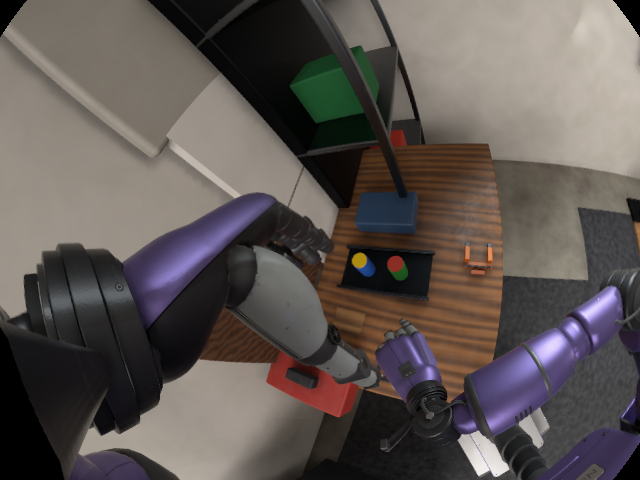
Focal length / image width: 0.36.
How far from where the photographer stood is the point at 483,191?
876 millimetres

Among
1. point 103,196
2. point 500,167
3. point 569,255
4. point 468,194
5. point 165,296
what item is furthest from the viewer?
point 500,167

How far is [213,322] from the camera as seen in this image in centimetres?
9.8

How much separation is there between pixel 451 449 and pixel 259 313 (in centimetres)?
190.3

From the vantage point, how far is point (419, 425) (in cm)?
28.6

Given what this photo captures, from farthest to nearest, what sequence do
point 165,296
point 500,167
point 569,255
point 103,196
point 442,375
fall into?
point 500,167 > point 569,255 > point 442,375 > point 103,196 > point 165,296

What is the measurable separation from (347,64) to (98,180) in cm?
72.7

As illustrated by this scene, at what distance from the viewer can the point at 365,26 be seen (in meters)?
1.019

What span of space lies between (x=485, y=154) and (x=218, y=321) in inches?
56.32

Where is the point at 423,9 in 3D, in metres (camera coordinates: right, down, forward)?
(0.630, -1.403, 0.771)

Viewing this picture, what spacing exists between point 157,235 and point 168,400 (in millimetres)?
578

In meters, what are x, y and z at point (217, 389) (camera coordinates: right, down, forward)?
(-0.414, 0.603, 0.719)

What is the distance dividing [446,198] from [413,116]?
1.101 metres

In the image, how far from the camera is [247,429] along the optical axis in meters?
0.830

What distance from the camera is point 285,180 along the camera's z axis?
88.0cm

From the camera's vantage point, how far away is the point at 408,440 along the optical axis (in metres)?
1.112

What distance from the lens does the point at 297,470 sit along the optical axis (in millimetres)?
1203

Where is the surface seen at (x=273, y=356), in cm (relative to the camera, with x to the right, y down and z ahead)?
(-19.9, 49.8, 87.6)

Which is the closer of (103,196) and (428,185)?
(103,196)

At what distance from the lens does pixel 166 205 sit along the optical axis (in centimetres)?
57.4

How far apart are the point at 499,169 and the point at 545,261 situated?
951 mm

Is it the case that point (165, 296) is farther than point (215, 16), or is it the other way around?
point (215, 16)

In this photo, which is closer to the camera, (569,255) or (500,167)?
(569,255)
